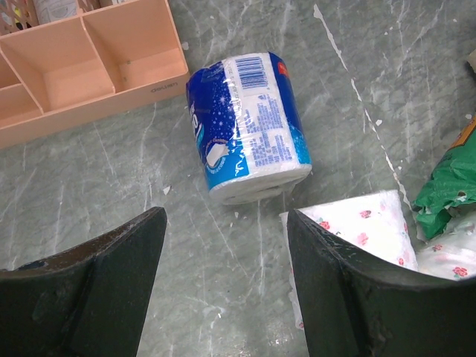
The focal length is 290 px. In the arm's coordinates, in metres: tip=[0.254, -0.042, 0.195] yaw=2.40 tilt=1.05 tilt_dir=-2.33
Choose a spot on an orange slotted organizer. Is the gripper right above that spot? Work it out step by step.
Orange slotted organizer: pixel (82, 60)
Where the gripper would land: (238, 226)
Gap right in the image ≈ -0.178 m
Gap up in the image ≈ 0.187 m
Image right, in the arm's axes = (cos(yaw), sin(yaw)) = (cos(2.40), sin(2.40)) = (-0.737, 0.675)
Image up, in the arm's axes = (-sin(yaw), cos(yaw)) = (-0.675, -0.737)
Move = gap right · image right + gap up · image up = -0.178 · (-0.737, 0.675) + 0.187 · (-0.675, -0.737) = (0.005, -0.258) m
Target = tip + move = (0.254, -0.042) + (0.005, -0.258) = (0.259, -0.300) m
Length of the move = √(0.005² + (-0.258)²) = 0.258 m
Lined up (within 0.02 m)? 0.258 ≥ 0.02, so no
